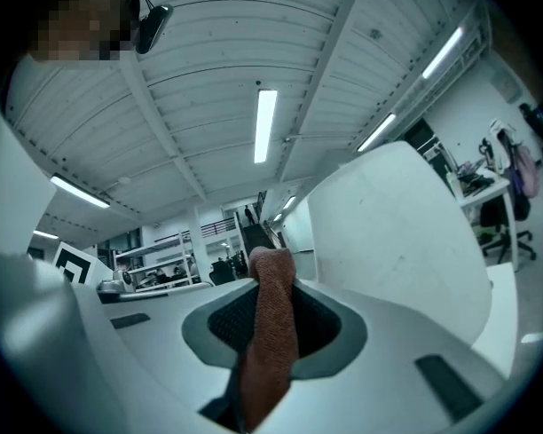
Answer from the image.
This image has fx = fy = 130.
Along the viewing direction, how far away is the spot at pixel (181, 138), in centimetres? Round it. Roughly 159 centimeters from the viewpoint.
Along the viewing direction, how far away is the spot at pixel (188, 102), in centimetres? Round it. Roughly 115 centimeters from the viewpoint.
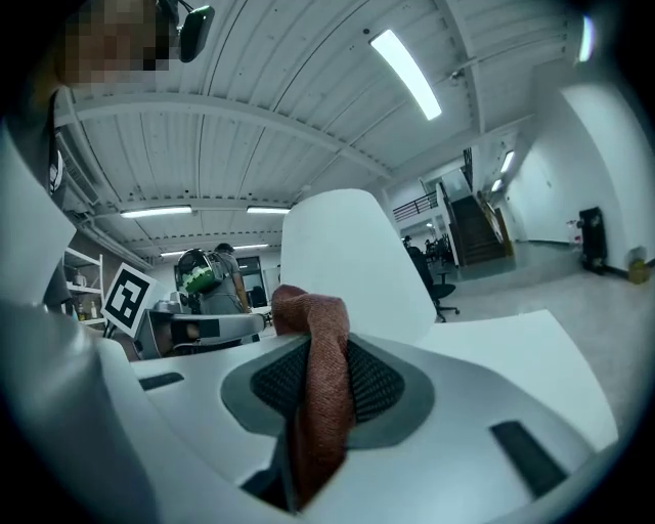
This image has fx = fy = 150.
Along the viewing direction, how far away is the spot at pixel (246, 198), in centimetres? Round it. Roughly 287 centimeters from the viewpoint.
Along the viewing direction, how far away is the spot at pixel (340, 165), in centimetres? Round it. Roughly 262 centimeters from the viewpoint.
